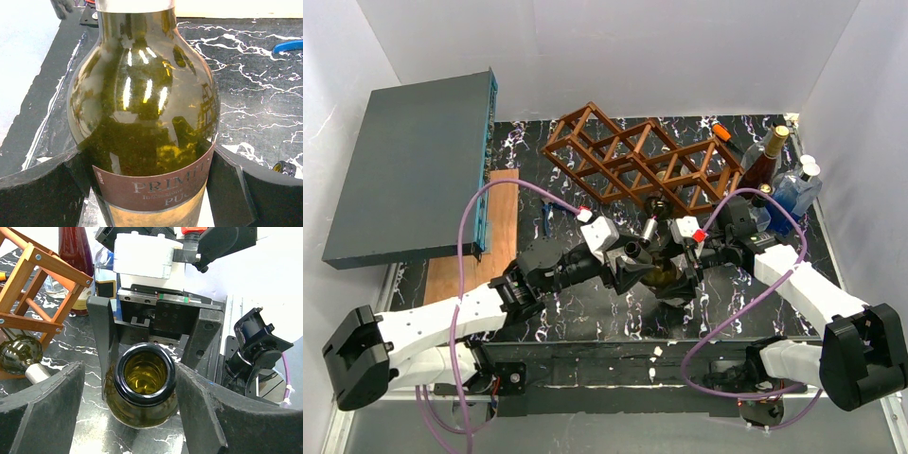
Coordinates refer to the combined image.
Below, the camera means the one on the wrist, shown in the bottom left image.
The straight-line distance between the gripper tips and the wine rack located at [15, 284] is 23 cm.
